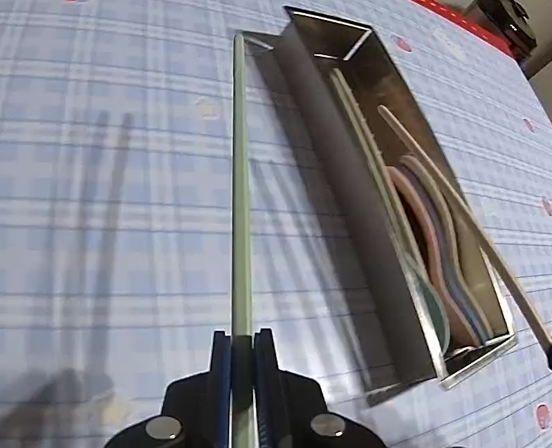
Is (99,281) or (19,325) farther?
(99,281)

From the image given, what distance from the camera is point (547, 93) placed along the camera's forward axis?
1.653m

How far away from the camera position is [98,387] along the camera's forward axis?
0.169 metres

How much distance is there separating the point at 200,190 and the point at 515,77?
25.97 inches

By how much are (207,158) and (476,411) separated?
0.260 meters

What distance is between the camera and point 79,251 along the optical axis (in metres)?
0.191

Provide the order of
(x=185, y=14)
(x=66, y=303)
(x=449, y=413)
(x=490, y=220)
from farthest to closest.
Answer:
(x=490, y=220)
(x=185, y=14)
(x=449, y=413)
(x=66, y=303)

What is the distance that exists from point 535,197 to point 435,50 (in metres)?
0.222

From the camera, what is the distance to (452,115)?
0.428 m

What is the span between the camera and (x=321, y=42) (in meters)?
0.340

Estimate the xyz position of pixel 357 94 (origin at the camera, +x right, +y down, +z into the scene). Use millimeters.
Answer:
(71, -111, 352)

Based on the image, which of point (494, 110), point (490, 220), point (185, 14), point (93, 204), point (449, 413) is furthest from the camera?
point (494, 110)

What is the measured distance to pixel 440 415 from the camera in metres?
0.251

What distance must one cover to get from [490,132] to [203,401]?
19.35 inches

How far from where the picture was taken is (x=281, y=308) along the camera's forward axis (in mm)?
230

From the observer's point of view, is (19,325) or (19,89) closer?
(19,325)

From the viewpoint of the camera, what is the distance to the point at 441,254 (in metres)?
0.281

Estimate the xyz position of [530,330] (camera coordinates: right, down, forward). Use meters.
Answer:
(0.241, 0.096, 0.341)

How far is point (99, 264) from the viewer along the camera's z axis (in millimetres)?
193

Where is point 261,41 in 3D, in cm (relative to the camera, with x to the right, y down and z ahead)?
(-1.0, -15.0, 32.7)

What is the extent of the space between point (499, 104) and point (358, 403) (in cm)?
48.5

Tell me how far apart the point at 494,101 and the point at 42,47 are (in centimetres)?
53.7

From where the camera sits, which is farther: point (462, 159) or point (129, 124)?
point (462, 159)
